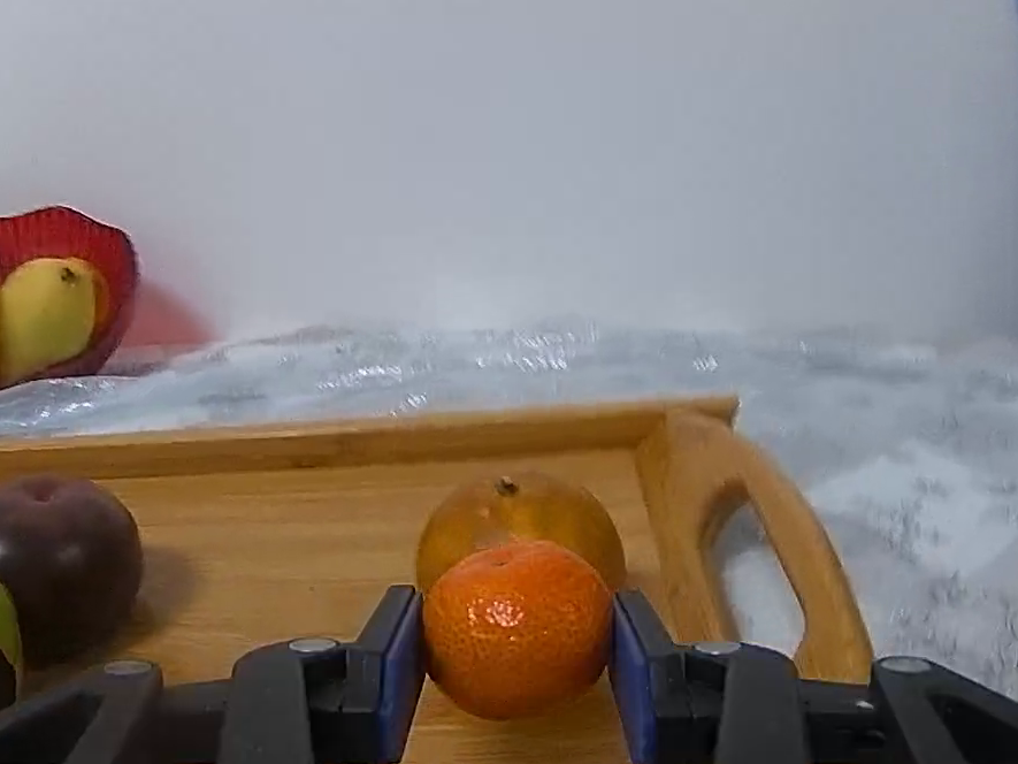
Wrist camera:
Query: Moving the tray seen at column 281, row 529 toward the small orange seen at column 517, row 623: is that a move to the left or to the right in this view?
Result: right
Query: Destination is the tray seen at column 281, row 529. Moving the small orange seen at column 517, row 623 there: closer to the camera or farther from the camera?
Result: farther
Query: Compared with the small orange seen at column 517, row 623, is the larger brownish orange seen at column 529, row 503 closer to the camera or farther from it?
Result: farther
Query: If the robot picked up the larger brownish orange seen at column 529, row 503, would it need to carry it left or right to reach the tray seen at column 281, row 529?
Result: left
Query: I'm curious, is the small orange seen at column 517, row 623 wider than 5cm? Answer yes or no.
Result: no
